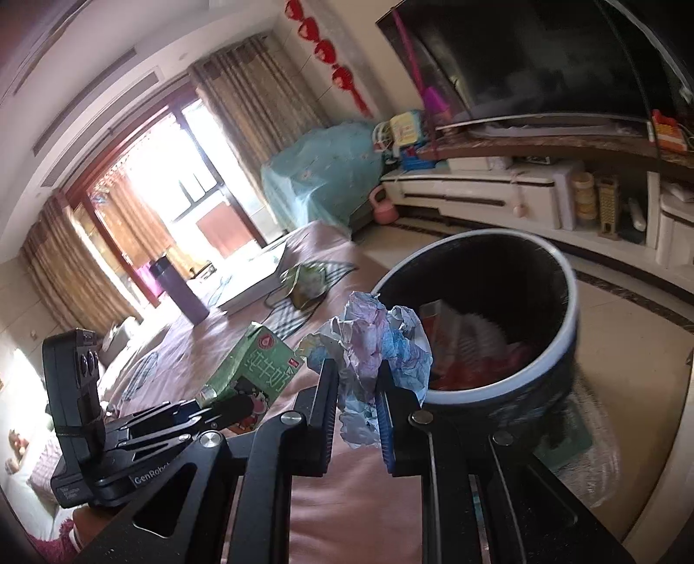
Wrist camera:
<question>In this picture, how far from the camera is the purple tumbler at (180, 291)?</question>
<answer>Maybe 566 mm.</answer>
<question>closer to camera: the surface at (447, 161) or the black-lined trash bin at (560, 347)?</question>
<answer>The black-lined trash bin at (560, 347) is closest.</answer>
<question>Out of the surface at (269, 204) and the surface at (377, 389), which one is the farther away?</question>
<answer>The surface at (269, 204) is further.</answer>
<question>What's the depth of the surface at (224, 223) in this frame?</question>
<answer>The surface at (224, 223) sits about 3349 mm away.</answer>
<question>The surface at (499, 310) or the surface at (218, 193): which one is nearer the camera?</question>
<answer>Looks like the surface at (499, 310).</answer>
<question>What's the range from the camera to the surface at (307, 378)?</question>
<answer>About 268 mm.</answer>
